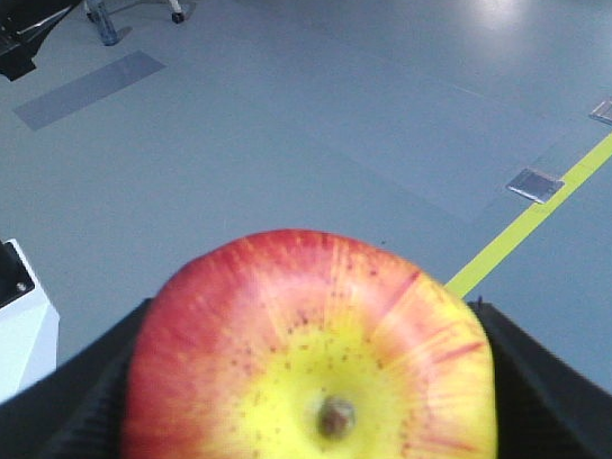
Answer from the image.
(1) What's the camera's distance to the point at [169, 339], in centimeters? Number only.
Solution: 9.4
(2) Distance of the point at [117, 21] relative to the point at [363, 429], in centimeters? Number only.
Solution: 315.4
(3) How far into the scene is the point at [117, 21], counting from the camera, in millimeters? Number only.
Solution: 2874
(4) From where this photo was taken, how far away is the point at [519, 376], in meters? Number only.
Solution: 0.092
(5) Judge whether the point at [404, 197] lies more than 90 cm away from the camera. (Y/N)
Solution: Y.
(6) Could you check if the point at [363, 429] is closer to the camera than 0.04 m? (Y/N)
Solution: N.
